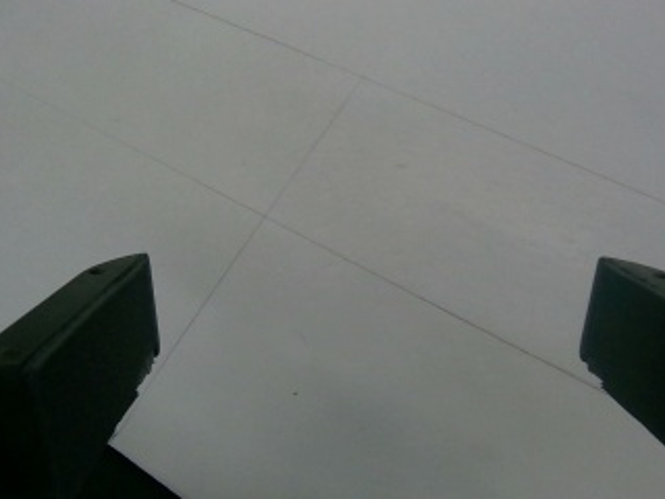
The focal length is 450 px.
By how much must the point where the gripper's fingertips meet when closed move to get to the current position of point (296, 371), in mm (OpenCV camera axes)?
(-21, 40, 65)

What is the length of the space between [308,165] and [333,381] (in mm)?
100

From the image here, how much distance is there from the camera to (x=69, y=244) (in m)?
0.201

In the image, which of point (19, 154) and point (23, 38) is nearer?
point (19, 154)

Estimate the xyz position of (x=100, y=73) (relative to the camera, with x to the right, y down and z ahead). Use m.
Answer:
(-0.125, -0.095, 0.240)

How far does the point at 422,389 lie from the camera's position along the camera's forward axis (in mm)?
175

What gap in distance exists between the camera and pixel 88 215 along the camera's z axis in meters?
0.207

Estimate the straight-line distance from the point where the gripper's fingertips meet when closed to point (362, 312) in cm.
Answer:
7.6

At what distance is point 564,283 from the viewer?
191 mm

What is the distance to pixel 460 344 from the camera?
181mm

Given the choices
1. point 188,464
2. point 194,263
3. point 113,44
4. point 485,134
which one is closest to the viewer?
point 188,464

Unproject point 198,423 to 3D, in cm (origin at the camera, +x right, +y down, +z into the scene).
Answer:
(-5.1, 6.7, 17.1)

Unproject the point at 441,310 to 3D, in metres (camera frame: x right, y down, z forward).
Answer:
(0.045, 0.025, 0.187)

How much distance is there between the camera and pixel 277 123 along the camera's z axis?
22.4cm

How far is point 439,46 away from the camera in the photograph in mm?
242

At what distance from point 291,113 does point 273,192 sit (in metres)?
0.046

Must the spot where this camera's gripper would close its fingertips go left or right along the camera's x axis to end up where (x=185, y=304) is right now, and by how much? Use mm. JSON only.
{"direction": "left", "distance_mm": 69}

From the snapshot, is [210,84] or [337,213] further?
[210,84]

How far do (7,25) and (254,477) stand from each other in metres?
0.282

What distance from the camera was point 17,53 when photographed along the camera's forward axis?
24.8 cm

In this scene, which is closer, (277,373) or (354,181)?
(277,373)

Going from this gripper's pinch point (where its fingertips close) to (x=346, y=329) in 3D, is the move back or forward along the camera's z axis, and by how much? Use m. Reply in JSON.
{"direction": "forward", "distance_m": 0.072}

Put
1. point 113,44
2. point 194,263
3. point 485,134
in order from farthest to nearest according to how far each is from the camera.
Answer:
point 113,44
point 485,134
point 194,263

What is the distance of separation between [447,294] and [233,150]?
12.0cm

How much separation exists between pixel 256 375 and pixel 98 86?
17.6 centimetres

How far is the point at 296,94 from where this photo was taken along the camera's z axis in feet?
0.758

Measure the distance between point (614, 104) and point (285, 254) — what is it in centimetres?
17.9
